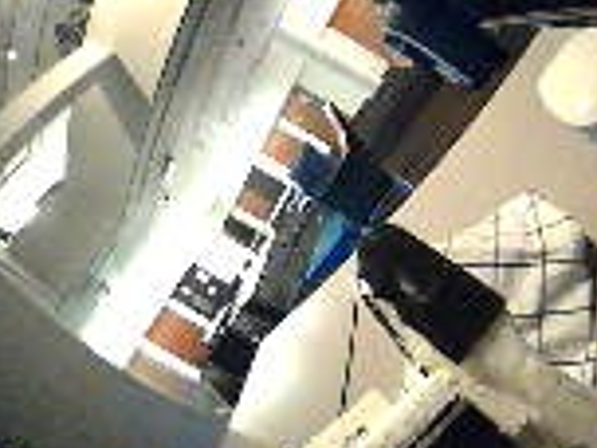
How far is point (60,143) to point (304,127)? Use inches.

Roughly 168.1 in.

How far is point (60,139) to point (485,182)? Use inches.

Roughly 208.5 in.

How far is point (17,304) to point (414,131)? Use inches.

Roughly 175.9 in.

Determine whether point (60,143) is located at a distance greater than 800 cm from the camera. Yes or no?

no

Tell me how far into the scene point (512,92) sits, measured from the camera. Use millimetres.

Its depth is about 570 mm.

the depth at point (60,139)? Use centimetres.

The camera is 368.7 cm from point (60,139).

